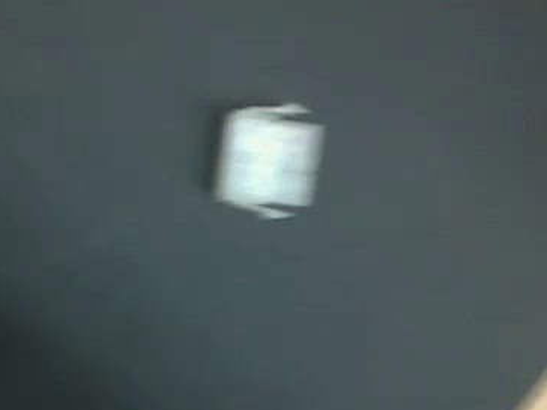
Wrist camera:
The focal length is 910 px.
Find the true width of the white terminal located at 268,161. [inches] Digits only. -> 1.2
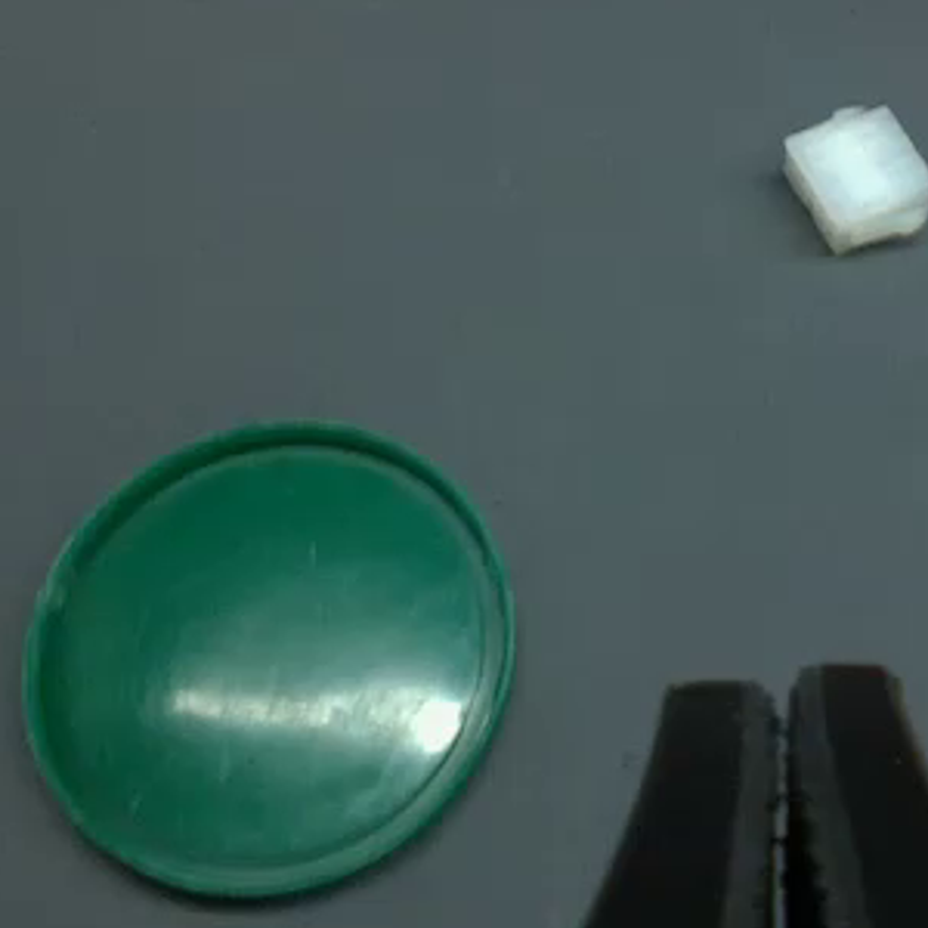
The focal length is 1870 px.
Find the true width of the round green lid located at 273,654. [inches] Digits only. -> 3.4
